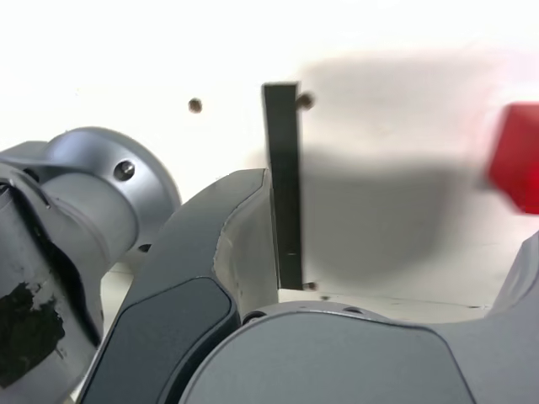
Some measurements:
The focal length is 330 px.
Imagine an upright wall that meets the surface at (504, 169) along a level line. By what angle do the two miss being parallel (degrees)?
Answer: 3
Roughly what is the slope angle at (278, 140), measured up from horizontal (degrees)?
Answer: 0
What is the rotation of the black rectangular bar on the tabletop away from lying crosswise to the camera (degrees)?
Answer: 86
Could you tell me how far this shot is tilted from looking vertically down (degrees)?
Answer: 32
